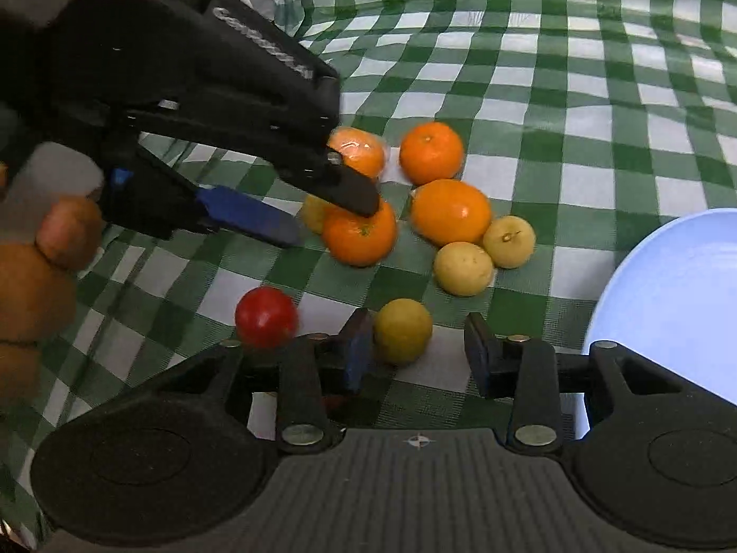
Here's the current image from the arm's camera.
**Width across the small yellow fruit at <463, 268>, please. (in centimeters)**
2.8 cm

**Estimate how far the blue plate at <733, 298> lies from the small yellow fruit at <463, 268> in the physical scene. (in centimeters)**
14.6 cm

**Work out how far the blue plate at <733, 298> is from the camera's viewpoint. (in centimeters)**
15.4 cm

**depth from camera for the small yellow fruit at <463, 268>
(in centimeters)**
18.4 cm

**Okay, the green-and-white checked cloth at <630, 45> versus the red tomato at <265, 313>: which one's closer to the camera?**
the red tomato

